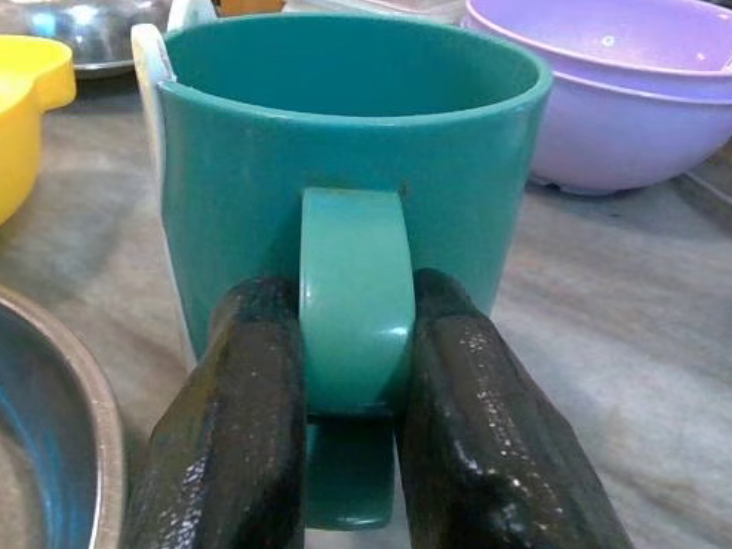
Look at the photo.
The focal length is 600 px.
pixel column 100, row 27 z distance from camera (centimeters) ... 31.5
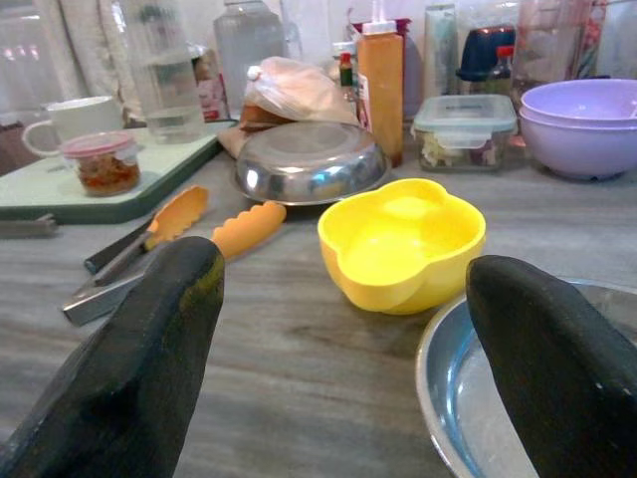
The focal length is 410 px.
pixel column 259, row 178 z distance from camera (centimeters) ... 41.1
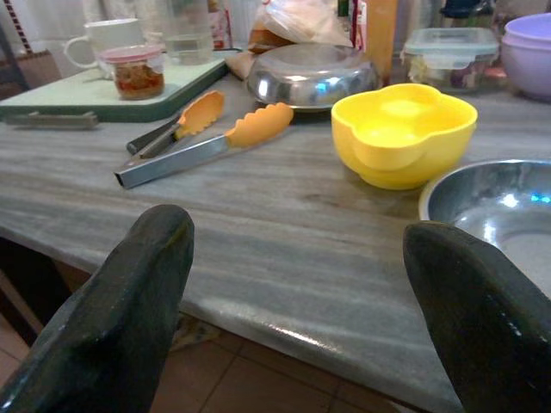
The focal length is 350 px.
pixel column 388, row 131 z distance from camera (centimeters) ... 32.3
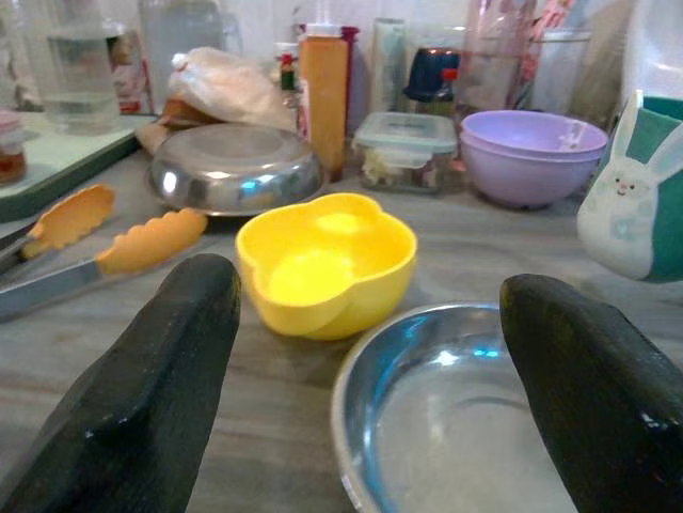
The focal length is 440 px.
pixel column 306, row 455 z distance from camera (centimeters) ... 19.8
